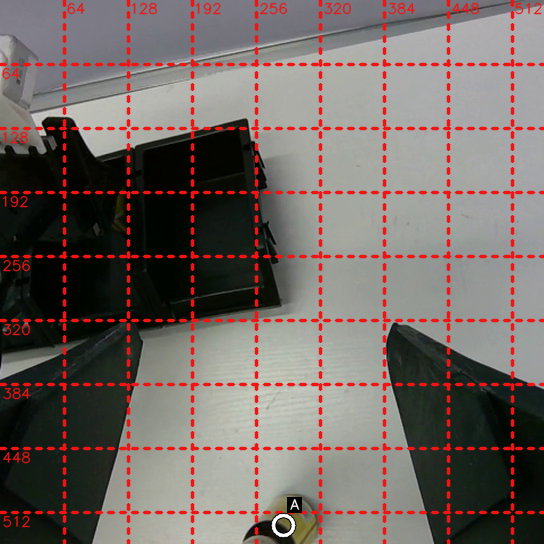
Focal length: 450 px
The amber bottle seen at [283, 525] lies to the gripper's right.
